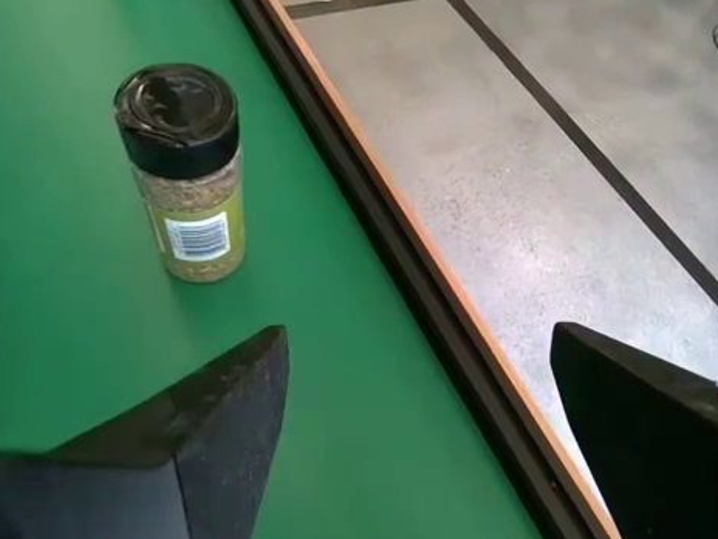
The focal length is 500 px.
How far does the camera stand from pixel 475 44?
1889 millimetres

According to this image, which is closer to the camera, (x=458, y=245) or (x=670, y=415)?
(x=670, y=415)

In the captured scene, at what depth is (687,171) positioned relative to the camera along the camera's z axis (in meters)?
1.730

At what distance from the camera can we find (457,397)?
0.262 m

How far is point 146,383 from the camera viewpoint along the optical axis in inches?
9.47

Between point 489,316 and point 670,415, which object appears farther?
point 489,316

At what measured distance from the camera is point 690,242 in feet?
5.115

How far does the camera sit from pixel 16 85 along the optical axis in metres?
0.317

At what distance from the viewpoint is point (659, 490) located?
0.236 ft

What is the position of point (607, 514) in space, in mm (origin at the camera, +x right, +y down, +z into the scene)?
(116, 114, 230)

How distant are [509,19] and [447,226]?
1144 millimetres

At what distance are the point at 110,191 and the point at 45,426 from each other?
13.2 cm

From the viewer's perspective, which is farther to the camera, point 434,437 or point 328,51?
point 328,51

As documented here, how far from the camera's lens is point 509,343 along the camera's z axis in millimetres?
1269

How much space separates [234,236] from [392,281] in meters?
0.094

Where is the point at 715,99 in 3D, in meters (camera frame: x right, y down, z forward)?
(1.448, -0.687, 1.987)

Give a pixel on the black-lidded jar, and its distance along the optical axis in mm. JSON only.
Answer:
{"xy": [180, 174], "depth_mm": 192}

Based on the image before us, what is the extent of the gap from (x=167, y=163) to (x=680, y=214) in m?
1.823
